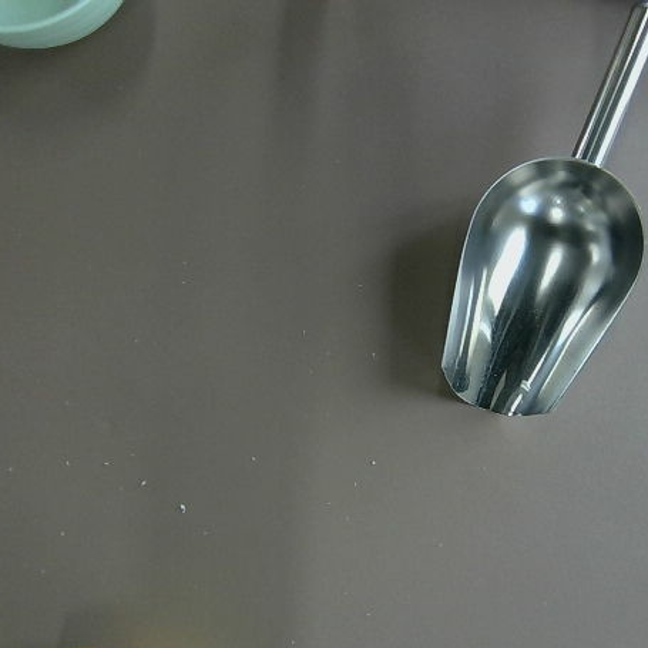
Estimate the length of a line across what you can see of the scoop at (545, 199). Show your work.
Actual size ≈ 8.6 cm
Endpoints: (492, 185), (642, 225)
Size in the image = √((642 - 492)² + (225 - 185)²) = 155 px
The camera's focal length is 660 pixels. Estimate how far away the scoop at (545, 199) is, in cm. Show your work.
Depth = focal length · actual size / size in the image = 660 · 8.6 / 155 = 36.6 cm
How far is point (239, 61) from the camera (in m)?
0.409
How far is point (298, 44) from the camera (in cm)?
41.1
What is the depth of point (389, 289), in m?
0.400
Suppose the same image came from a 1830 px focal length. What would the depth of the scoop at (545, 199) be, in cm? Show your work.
Depth = focal length · actual size / size in the image = 1830 · 8.6 / 155 = 101.5 cm
